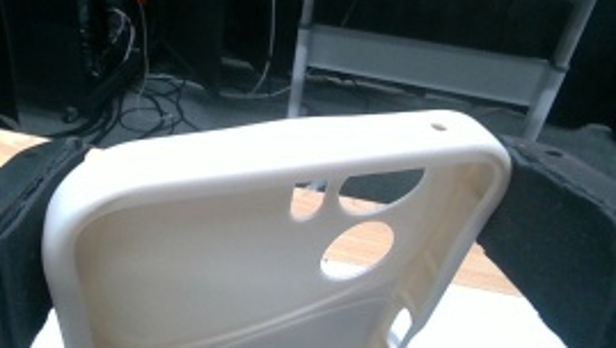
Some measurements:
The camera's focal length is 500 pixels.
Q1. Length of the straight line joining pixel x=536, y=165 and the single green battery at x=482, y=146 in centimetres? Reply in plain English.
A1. I can't spot any single green battery.

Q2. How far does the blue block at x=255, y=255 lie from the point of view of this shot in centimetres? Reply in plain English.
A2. I can't answer that: there isn't a blue block in the photo.

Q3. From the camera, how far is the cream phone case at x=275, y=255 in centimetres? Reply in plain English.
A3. About 9.0 cm from the camera.

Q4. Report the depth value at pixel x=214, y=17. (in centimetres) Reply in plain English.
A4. Depth: 157.8 cm.

